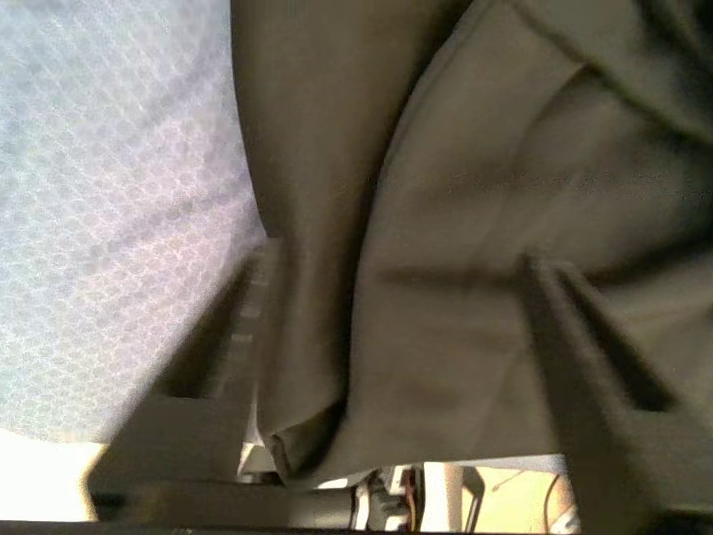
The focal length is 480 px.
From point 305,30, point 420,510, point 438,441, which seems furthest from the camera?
point 420,510

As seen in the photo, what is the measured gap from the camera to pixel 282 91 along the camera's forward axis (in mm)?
203

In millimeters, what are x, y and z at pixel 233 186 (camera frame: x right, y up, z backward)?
(-59, 39, -234)

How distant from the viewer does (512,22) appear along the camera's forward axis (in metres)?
0.226

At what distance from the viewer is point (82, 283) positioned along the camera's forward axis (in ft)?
0.743

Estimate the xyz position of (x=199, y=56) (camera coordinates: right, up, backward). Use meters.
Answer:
(-0.071, 0.095, -0.219)

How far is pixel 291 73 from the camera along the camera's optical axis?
0.203 m

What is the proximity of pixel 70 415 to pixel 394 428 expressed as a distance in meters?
0.175

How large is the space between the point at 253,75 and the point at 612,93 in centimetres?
19.5

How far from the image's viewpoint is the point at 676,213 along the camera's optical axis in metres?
0.293

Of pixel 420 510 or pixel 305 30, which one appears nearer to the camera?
pixel 305 30

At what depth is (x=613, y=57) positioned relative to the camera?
0.829ft

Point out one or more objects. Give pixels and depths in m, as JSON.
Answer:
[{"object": "black fabric", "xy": [479, 186], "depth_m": 0.247}]

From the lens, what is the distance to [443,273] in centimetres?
24.2

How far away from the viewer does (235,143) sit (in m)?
0.231

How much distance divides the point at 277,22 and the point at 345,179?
0.229 ft

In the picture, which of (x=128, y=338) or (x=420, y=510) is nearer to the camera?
(x=128, y=338)

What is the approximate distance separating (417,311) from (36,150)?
0.184 meters
